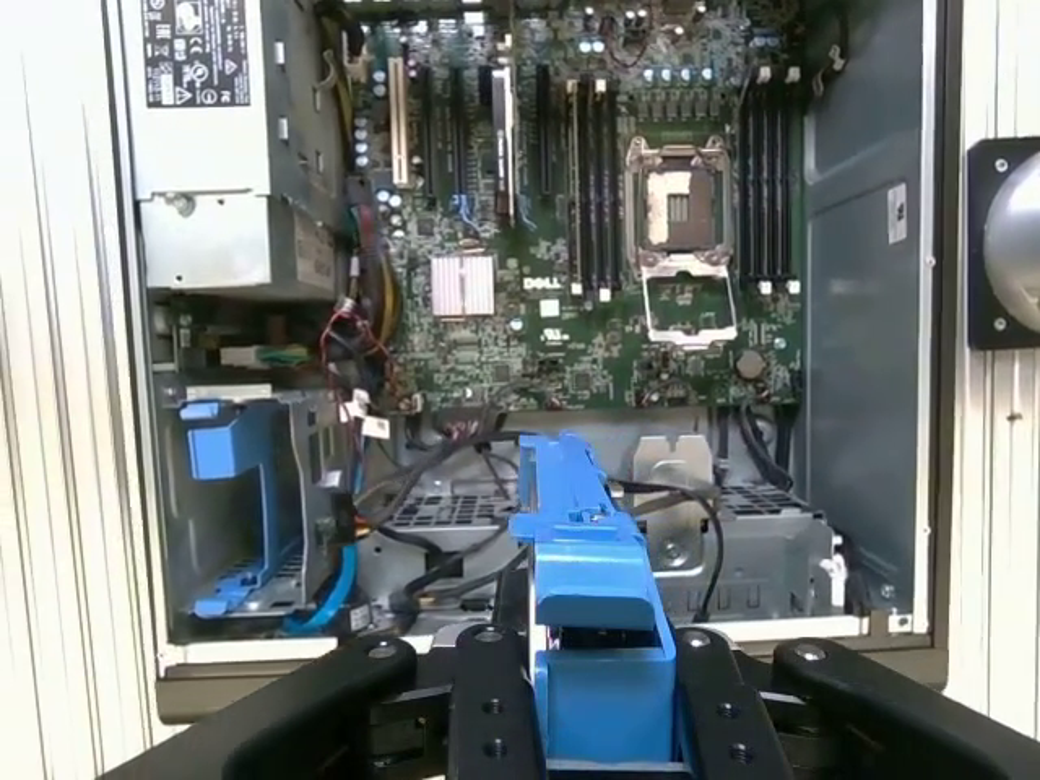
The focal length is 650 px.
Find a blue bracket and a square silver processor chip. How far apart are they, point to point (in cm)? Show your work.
Blue bracket: at (605, 699), depth ≈ 10.2 cm
Square silver processor chip: at (460, 277), depth ≈ 46.7 cm
Gap in the image plane ≈ 14.7 cm
Depth gap = 46.7 − 10.2 = 36.5 cm
Total distance = √(gap in the image plane² + depth gap²) = √(14.7² + 36.5²) = 39.3 cm
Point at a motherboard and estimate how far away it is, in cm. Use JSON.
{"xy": [579, 174], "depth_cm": 46.7}
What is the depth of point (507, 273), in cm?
47.4
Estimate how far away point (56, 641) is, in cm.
51.7
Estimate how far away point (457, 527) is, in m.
0.41
